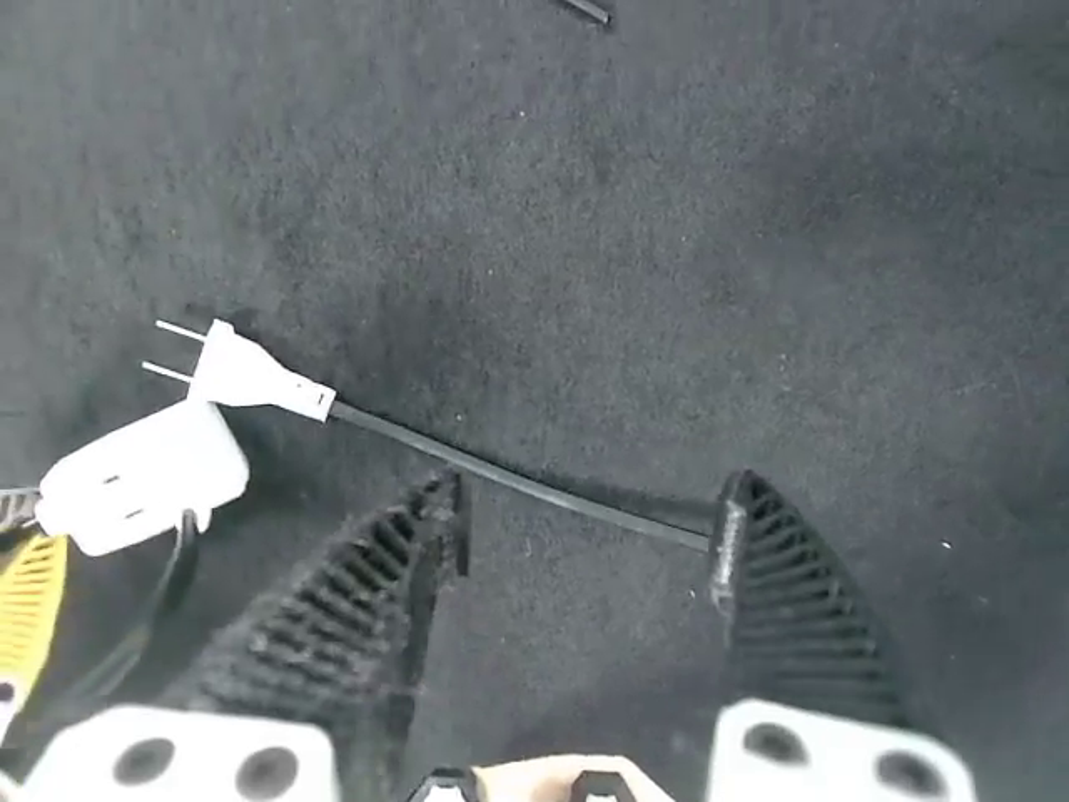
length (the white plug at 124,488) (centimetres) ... 6.5
